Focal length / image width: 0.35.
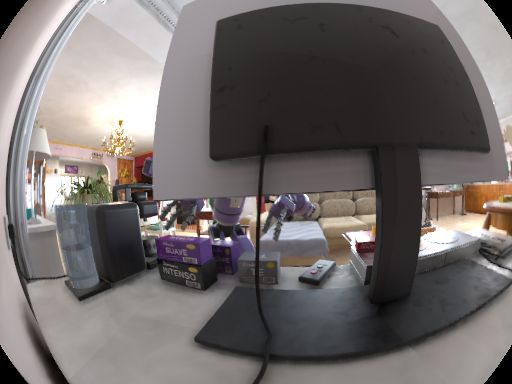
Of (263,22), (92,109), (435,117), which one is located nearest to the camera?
(435,117)

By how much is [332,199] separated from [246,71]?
3325mm

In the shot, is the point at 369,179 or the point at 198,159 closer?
the point at 369,179

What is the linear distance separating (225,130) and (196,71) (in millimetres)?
196

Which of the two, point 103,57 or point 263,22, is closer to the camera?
point 263,22

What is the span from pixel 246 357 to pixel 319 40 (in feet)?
1.619

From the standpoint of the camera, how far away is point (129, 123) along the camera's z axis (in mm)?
3205

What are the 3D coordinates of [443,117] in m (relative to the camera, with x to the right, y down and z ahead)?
(0.323, -0.129, 0.167)

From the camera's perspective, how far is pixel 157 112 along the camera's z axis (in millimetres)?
343

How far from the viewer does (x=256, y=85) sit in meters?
0.252

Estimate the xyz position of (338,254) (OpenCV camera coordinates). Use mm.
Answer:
(1256, 951, 2426)

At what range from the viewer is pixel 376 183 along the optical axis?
228 millimetres

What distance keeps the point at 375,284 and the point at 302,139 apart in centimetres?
25.0

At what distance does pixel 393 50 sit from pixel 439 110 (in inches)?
5.37

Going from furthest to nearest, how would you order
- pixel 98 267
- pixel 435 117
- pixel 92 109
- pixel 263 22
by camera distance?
pixel 92 109 > pixel 98 267 > pixel 263 22 > pixel 435 117

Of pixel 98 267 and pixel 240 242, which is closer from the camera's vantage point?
pixel 98 267

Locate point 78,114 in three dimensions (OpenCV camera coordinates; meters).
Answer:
(-3.547, -1.549, 2.079)

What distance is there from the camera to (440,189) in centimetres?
323.9

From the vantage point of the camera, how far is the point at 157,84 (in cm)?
213.9

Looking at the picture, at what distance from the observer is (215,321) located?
0.221 m

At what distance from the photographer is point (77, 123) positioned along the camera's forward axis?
7.741ft

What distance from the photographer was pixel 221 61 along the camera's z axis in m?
0.268

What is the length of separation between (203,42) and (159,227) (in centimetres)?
304.5
